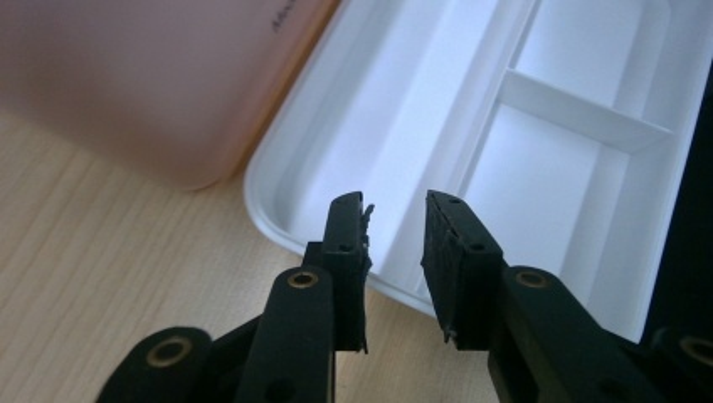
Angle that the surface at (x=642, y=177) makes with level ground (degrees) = 47
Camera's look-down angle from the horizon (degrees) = 76
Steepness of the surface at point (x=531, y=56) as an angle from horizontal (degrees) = 5
